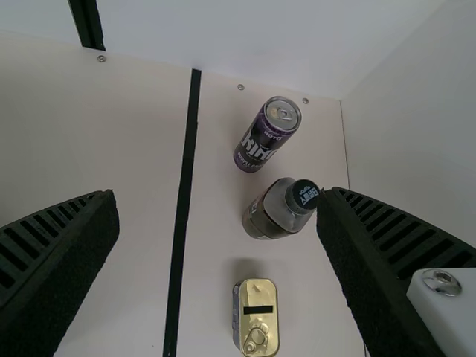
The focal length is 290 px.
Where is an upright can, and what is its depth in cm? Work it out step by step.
Position in the image: (266, 136)
Edges: (252, 122), (280, 147)
Apparent span = √((280 - 252)² + (147 - 122)²) = 38 px
Real span ≈ 5.4 cm
Distance = focal length × real span / apparent span = 290 × 5.4 / 38 = 41.2 cm
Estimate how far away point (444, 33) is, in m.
0.411
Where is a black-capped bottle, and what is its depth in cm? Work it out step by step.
Position in the image: (277, 213)
Edges: (265, 191), (301, 230)
Apparent span = √((301 - 265)² + (230 - 191)²) = 53 px
Real span ≈ 6.8 cm
Distance = focal length × real span / apparent span = 290 × 6.8 / 53 = 37.2 cm
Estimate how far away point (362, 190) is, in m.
0.538
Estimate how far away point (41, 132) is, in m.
0.444
